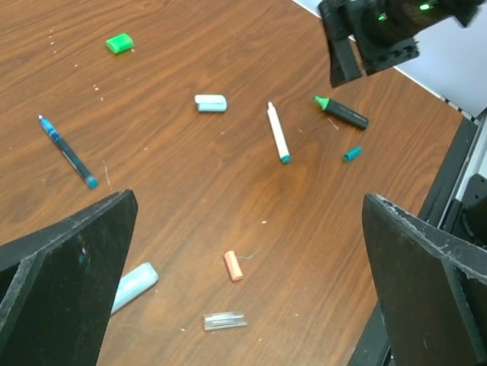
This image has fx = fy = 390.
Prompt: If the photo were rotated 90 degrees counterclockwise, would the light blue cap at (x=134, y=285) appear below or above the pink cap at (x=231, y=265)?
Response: below

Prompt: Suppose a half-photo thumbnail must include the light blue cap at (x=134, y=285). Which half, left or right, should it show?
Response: left

